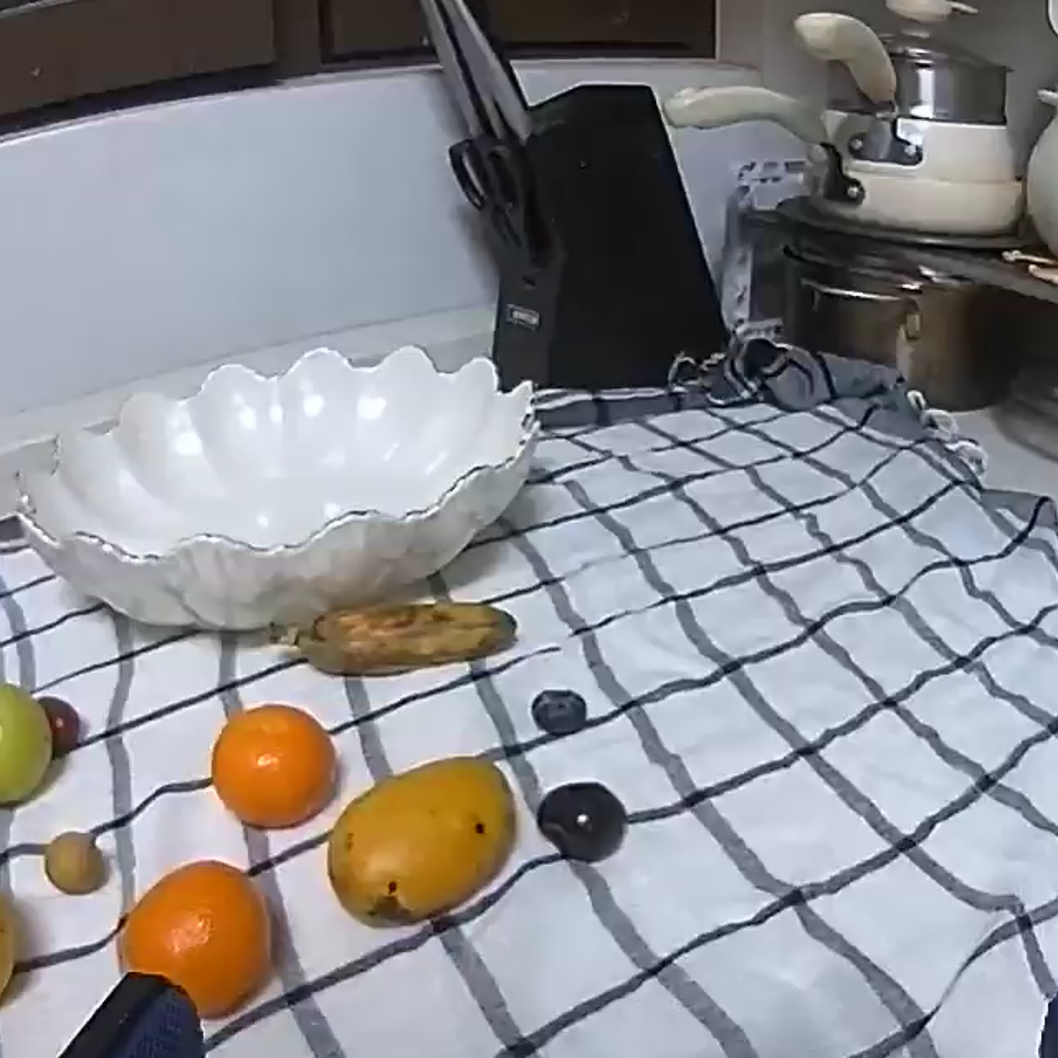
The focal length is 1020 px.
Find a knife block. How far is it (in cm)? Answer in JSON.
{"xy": [590, 240], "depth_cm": 63.9}
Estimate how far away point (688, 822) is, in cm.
35.7
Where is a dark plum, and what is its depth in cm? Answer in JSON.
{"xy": [581, 822], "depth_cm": 33.5}
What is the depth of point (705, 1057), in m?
0.275
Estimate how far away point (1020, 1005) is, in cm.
28.1
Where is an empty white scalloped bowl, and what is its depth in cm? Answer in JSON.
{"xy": [285, 486], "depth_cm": 59.1}
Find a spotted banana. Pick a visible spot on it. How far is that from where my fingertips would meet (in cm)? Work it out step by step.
Where the fingertips would meet: at (627, 962), depth ≈ 12.9 cm
Spotted banana: at (405, 637), depth ≈ 42.5 cm
Forward = object depth − fingertip depth = 42.5 − 12.9 = 29.6 cm
Right of the fingertips ≈ -9.1 cm
Down from the fingertips ≈ -5.5 cm
Straight-line distance = √(forward² + right² + down²) = √(29.6² + (-9.1)² + (-5.5)²) = 31.5 cm
